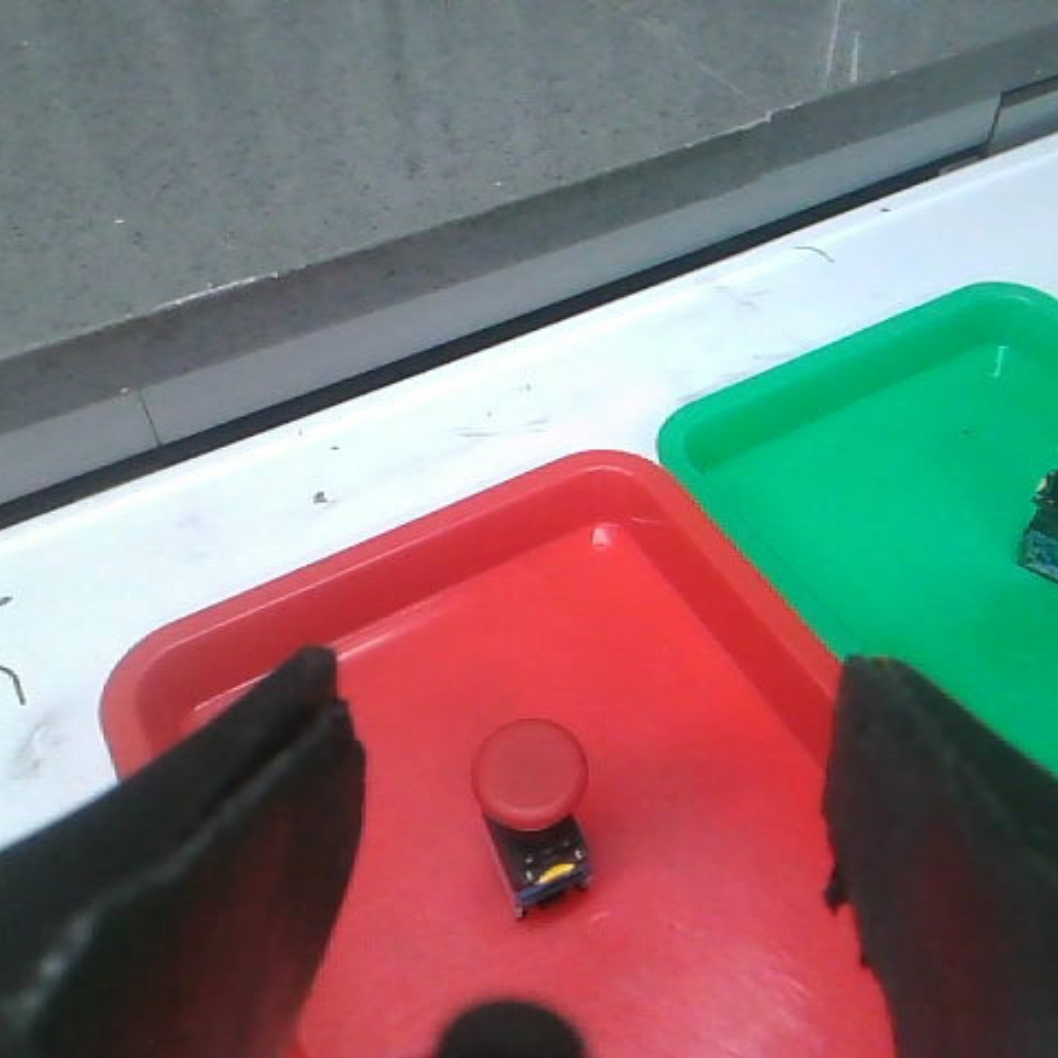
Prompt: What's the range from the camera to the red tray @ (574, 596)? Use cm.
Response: 49.8 centimetres

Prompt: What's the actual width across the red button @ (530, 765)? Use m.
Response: 0.036 metres

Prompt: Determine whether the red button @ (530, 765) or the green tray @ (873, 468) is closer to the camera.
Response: the red button

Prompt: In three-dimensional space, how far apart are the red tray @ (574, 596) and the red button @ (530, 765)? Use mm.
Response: 150 millimetres

